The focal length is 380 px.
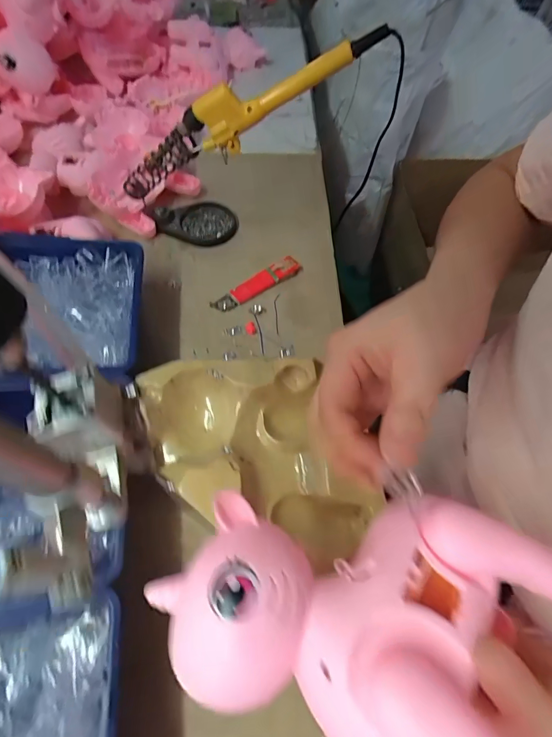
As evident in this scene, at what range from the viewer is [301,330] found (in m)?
0.381

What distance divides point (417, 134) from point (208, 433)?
2.996ft

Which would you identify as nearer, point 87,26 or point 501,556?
point 501,556

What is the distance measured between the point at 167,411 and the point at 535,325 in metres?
0.262

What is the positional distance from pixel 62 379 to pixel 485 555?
0.193 metres

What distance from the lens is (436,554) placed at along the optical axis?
17.1cm

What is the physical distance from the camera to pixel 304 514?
28.0cm

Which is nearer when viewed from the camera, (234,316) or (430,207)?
(234,316)

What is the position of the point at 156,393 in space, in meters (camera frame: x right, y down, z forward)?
(-0.094, 0.019, 0.297)

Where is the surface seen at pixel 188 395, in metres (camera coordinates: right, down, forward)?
(-0.071, 0.022, 0.305)

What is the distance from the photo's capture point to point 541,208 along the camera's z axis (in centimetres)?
26.9

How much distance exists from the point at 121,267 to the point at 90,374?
265 mm

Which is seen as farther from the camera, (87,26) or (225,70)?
(225,70)

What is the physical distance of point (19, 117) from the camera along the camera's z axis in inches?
19.61

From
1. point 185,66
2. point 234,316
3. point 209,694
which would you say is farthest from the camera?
point 185,66

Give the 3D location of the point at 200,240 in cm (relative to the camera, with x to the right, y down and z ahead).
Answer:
(-8.8, -14.9, 43.7)

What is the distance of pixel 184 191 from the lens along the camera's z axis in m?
0.462

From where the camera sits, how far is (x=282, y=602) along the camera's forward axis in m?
0.152

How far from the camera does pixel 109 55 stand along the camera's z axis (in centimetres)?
51.1

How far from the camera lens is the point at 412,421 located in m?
0.166

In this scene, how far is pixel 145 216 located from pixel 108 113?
0.136 meters

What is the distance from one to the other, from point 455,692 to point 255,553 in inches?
3.40

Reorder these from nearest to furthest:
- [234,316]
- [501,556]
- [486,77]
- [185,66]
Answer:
[501,556]
[234,316]
[185,66]
[486,77]
